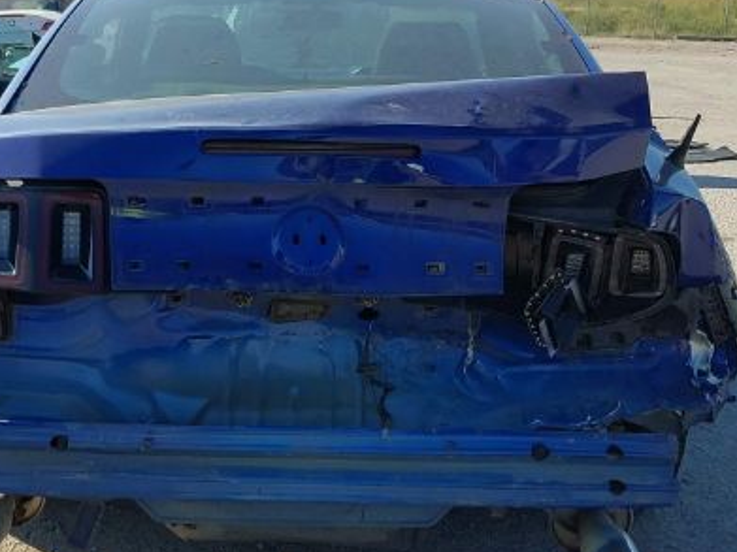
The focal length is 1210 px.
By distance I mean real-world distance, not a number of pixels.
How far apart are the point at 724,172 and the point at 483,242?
9.54 m

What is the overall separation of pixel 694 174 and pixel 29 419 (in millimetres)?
9565

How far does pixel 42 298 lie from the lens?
115 inches

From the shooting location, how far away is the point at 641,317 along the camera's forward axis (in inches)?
117

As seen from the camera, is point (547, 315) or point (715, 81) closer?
point (547, 315)

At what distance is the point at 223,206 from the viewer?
2774 mm

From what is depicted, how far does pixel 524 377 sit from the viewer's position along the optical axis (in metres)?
2.99

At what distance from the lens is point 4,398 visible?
2.94 metres

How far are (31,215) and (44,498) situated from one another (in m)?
0.76

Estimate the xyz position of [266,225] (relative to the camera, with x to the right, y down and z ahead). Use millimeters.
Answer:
(-237, -118, 2784)

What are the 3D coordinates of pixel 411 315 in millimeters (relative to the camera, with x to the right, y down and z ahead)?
(104, 97, 2973)

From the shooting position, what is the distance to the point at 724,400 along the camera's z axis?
10.3 feet

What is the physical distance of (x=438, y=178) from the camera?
9.08 feet

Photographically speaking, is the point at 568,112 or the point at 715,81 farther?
the point at 715,81

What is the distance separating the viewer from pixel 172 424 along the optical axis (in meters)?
2.89

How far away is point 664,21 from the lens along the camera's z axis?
5413cm

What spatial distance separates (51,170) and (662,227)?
144cm

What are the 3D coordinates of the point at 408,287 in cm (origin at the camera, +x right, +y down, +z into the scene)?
(9, 3, 284)

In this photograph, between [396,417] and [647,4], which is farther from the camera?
[647,4]

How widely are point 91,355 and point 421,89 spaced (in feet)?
3.37

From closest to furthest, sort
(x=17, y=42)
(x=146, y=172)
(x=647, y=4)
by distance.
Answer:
1. (x=146, y=172)
2. (x=17, y=42)
3. (x=647, y=4)

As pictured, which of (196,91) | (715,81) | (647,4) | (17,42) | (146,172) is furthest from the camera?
(647,4)

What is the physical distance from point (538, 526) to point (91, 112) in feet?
6.56
